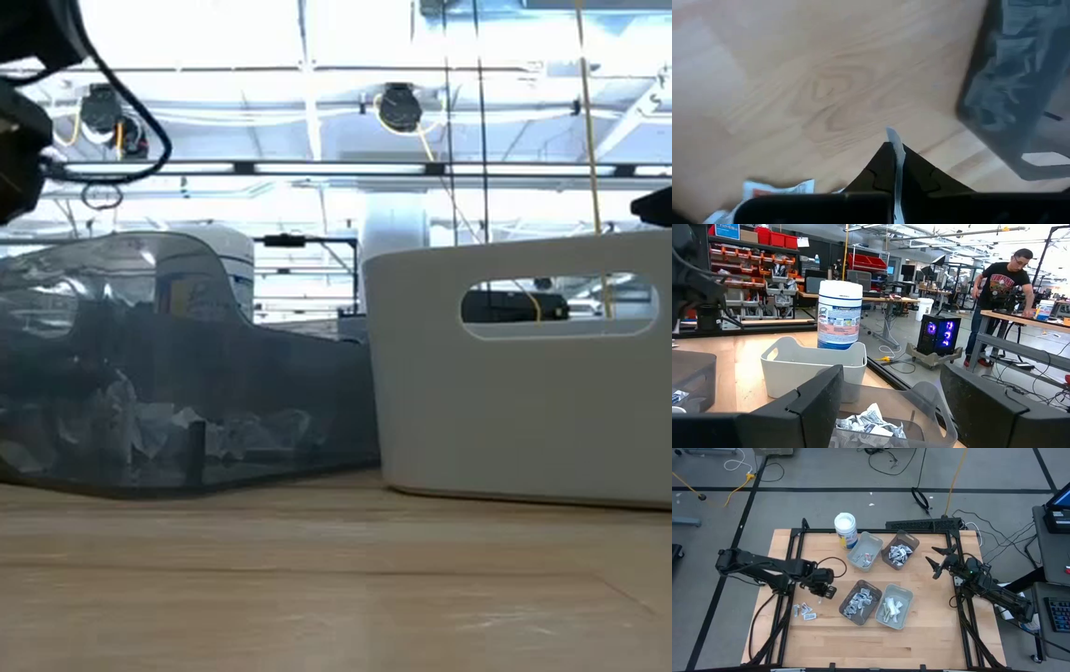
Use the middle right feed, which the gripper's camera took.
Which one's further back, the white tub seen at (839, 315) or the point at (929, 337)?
The point at (929, 337)

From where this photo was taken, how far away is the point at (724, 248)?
193cm

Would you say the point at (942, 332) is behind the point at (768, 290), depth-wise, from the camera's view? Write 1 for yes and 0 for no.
1

